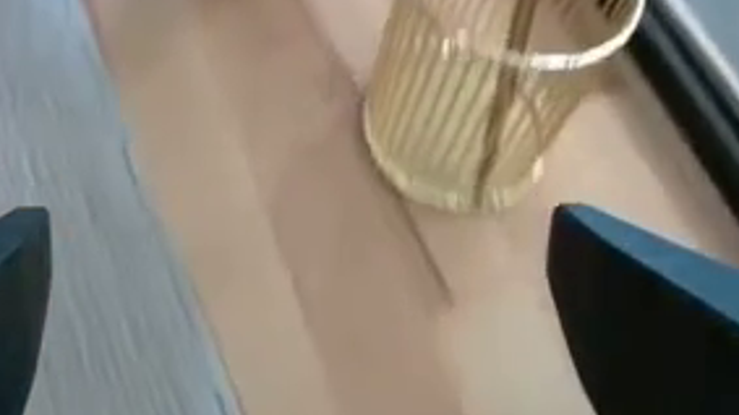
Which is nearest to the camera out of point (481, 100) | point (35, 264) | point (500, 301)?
point (35, 264)

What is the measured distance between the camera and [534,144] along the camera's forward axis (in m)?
0.329

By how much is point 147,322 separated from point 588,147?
0.197m

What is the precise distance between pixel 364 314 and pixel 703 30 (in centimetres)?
20.7

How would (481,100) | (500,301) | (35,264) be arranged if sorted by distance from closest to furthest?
(35,264) < (481,100) < (500,301)

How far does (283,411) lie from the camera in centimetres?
31.3

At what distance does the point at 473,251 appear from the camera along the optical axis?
0.353 metres

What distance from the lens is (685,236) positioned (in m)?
0.370

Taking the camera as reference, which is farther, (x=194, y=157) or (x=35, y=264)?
(x=194, y=157)

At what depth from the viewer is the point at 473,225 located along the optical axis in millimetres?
358

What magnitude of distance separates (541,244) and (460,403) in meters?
0.074

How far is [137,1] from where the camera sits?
0.381 m

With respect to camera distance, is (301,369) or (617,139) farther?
(617,139)

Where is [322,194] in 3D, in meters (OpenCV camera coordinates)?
(-0.020, -0.006, 0.353)

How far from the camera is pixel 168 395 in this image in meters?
0.308

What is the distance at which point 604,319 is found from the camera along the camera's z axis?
0.344 feet

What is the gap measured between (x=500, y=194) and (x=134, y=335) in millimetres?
152

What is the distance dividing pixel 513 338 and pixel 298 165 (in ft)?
0.346

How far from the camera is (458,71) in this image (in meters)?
0.287

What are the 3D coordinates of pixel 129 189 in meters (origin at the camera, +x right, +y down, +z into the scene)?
(-0.096, -0.007, 0.340)

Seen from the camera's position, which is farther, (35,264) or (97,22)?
(97,22)

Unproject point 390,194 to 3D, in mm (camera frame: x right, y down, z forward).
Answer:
(7, -6, 358)
